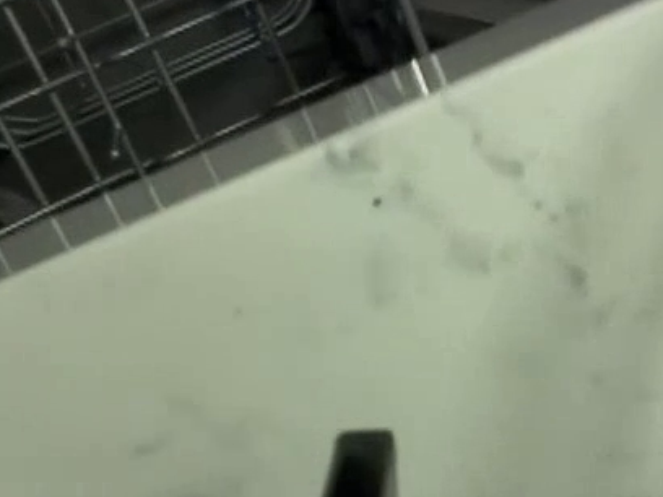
Work out how far the surface at (101,224) is from the camera's viewpoint. I need it in cm. Answer: 20
Work out how far the surface at (31,140) is from the camera's viewpoint. I need it in cm. Answer: 59
Work out how far the surface at (524,135) is from the camera's viewpoint. I need it in cm. Answer: 20
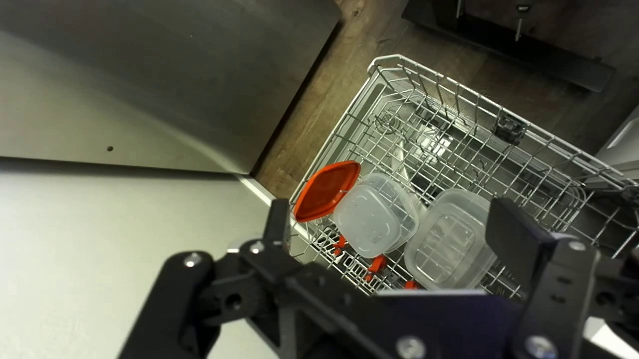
Work out how far the surface at (300,96) is from the camera's viewpoint. I need it in cm. Answer: 152
Work out how far the red lid located at (327,191) is from the camera's viewpoint. I need it in cm. Answer: 79
Work out how far the surface at (294,124) is from the camera's viewpoint. I need it in cm. Answer: 153
